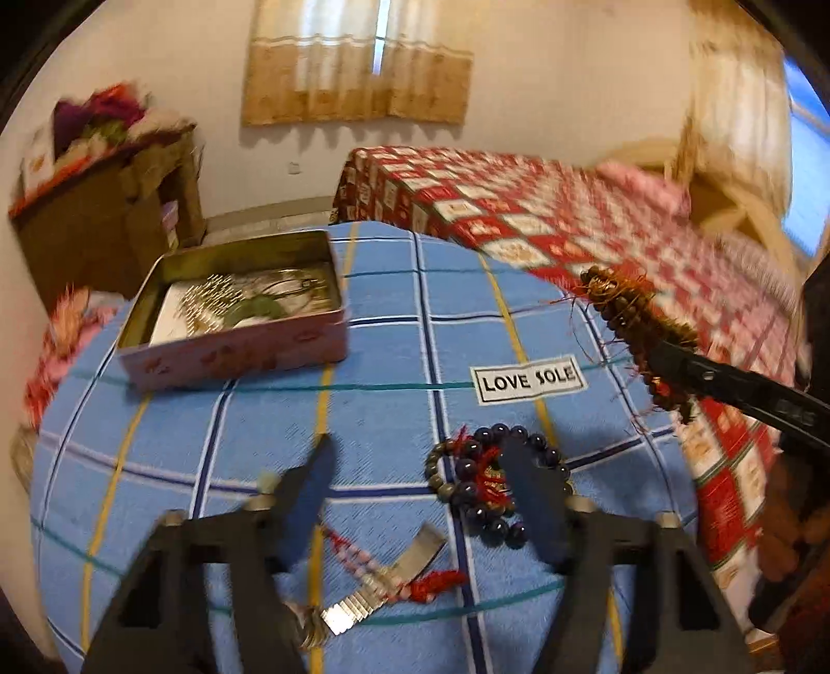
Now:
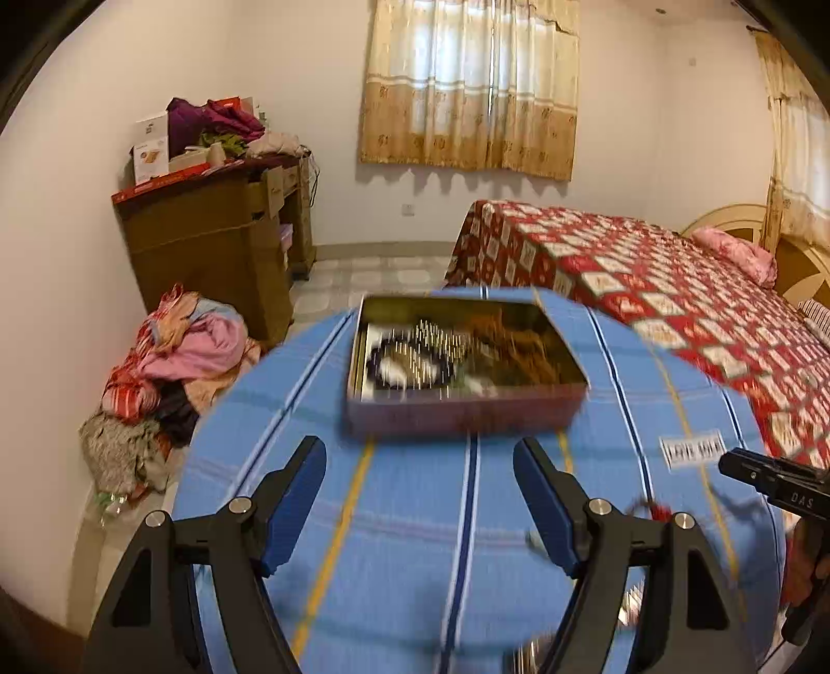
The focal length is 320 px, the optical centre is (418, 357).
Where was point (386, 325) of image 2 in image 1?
[187, 283]
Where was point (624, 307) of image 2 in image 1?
[475, 230]
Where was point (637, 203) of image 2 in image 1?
[538, 142]
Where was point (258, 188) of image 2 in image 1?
[130, 172]
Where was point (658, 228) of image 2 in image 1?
[557, 163]
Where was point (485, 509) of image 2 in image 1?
[224, 454]
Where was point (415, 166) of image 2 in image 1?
[299, 123]
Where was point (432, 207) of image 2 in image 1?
[319, 162]
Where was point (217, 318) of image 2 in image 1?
[106, 308]
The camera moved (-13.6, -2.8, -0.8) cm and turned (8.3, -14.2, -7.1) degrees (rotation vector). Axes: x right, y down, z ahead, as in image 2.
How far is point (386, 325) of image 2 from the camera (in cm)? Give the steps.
Match in image 1: (187, 283)
Lens distortion: too large to triangulate
Depth by eye ≈ 35.1 cm
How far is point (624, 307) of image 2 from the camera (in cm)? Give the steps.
Match in image 1: (475, 230)
Lens distortion: too large to triangulate
Depth by eye ≈ 49.2 cm
